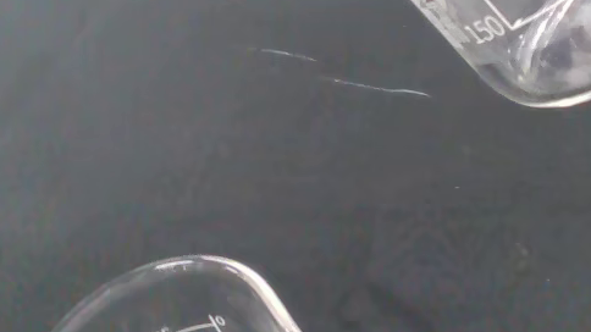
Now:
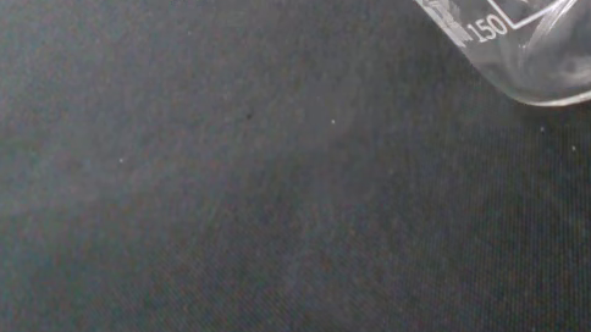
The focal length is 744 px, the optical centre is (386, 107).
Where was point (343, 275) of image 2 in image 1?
[397, 279]
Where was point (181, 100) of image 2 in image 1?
[281, 181]
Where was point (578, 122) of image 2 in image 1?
[513, 225]
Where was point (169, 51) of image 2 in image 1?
[267, 151]
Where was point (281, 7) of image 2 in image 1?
[344, 139]
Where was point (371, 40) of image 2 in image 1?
[404, 168]
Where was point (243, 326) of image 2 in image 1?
[343, 298]
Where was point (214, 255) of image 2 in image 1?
[319, 265]
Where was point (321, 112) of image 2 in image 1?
[377, 201]
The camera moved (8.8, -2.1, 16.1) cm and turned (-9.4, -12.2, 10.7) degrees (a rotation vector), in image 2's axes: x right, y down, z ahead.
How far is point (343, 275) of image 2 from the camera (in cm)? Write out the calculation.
Match in image 1: (397, 279)
Lens distortion: small
Corrected for the turn = (397, 279) rotated by (9.4, 12.2, -10.7) degrees = (577, 138)
Parallax in x = 577 - 343 = 234 px
Pixels from centre = 577 - 386 = 191 px
Depth = (focal length * move right - pixels from centre * move ahead) / parallax = (744 * 8.8 - 191 * 16.1) / 234 = (6547.2 - 3075.1) / 234 = 3472.1 / 234 = 14.8 cm
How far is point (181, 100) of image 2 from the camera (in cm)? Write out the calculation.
Match in image 1: (281, 181)
Lens distortion: small
Corrected for the turn = (281, 181) rotated by (9.4, 12.2, -10.7) degrees = (444, 62)
Parallax in x = 444 - 181 = 263 px
Pixels from centre = 444 - 386 = 58 px
Depth = (focal length * move right - pixels from centre * move ahead) / parallax = (744 * 8.8 - 58 * 16.1) / 263 = (6547.2 - 933.8) / 263 = 5613.4 / 263 = 21.3 cm
